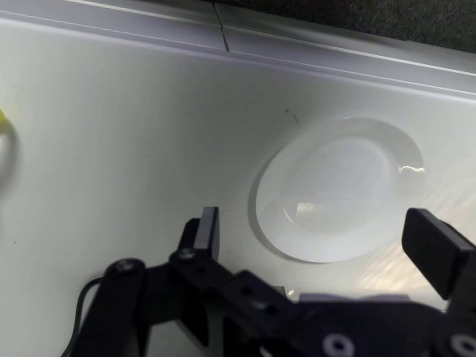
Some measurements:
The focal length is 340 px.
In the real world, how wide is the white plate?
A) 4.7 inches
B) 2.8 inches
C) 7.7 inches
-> C)
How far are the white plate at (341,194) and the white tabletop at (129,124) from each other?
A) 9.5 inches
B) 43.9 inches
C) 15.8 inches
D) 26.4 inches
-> A)
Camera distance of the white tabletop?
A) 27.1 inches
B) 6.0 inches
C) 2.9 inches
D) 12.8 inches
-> D)
